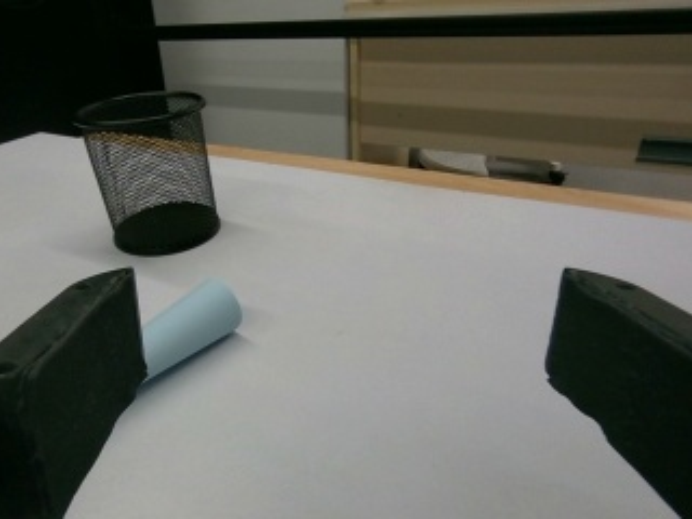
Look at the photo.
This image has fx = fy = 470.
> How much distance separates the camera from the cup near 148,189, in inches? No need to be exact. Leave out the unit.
12
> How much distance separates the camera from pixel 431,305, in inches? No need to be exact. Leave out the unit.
11
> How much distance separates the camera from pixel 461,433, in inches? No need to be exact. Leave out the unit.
8
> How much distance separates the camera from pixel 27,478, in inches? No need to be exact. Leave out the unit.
2
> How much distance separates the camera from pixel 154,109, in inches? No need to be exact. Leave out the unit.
14
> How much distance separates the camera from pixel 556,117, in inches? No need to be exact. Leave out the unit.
52
